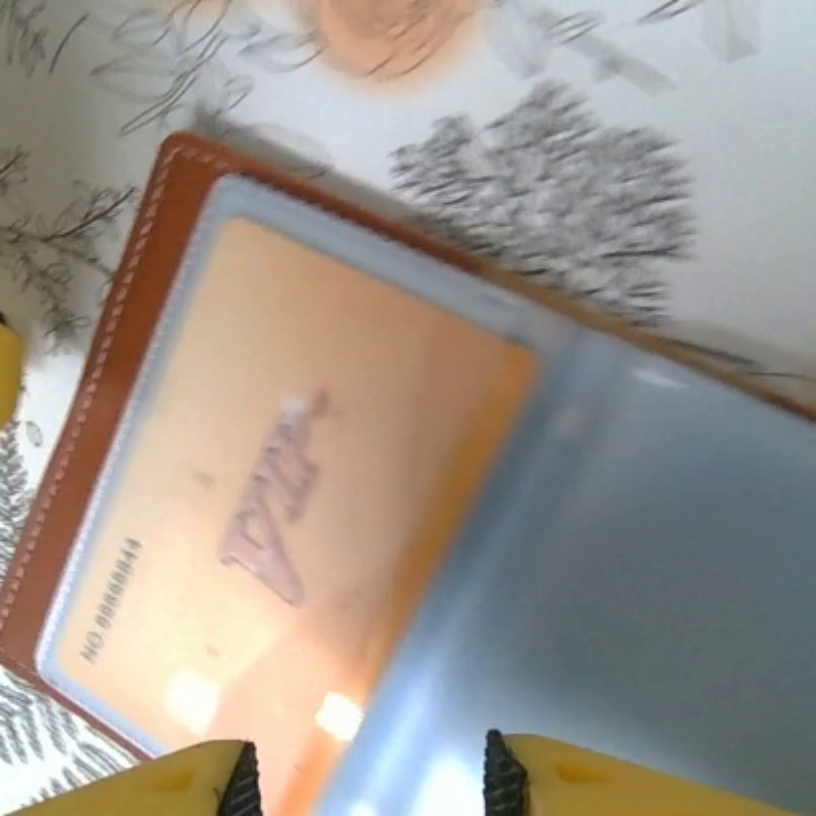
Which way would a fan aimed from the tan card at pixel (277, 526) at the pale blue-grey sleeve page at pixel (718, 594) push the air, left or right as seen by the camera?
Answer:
right
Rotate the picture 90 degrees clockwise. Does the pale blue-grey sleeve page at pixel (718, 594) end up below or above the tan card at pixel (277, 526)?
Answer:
below
